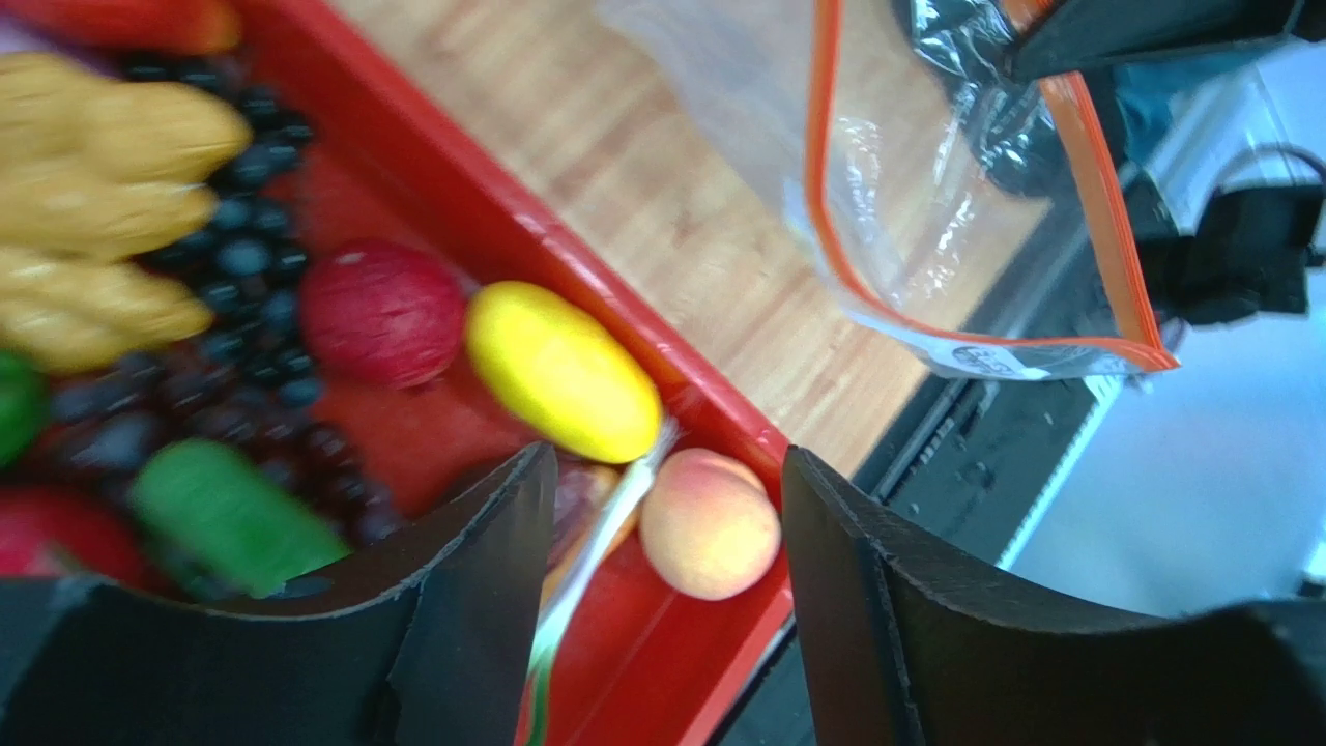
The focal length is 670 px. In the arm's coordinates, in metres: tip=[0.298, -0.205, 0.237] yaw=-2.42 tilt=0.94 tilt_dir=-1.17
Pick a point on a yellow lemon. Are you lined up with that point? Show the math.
Yellow lemon: at (560, 370)
Going straight down, the gripper lands at: (516, 417)
Error right in the picture: about 0.016 m
Error up in the picture: about 0.022 m
Picture right, in the arm's axes = (cos(yaw), sin(yaw)) = (cos(-2.42), sin(-2.42)) = (-0.751, -0.661)
Picture up, in the arm's axes = (-sin(yaw), cos(yaw)) = (0.661, -0.751)
Move = error right * picture right + error up * picture up = 0.016 * (-0.751, -0.661) + 0.022 * (0.661, -0.751) = (0.003, -0.027) m
Goal = tip + move = (0.298, -0.205) + (0.003, -0.027) = (0.301, -0.232) m
Length of the move = sqrt(0.003^2 + (-0.027)^2) = 0.027 m
Lined up (within 0.02 m)? 0.027 >= 0.02, so no
